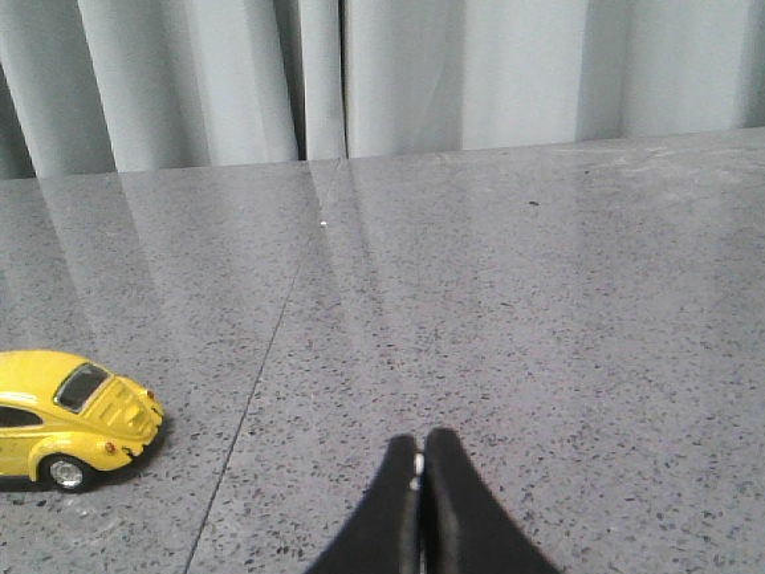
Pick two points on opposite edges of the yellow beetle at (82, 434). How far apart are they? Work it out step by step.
Actual span ≈ 5.0 cm
Edges: (82, 358), (82, 489)
Span in the image = 489 − 358 = 131 px
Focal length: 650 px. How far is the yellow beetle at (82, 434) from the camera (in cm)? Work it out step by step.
Distance from the camera = focal length × actual span / span in the image = 650 × 5.0 / 131 = 24.8 cm
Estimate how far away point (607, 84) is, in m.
0.659
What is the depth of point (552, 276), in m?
0.383
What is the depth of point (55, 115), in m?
0.680
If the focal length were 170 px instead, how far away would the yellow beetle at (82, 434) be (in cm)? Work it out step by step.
Distance from the camera = focal length × actual span / span in the image = 170 × 5.0 / 131 = 6.5 cm
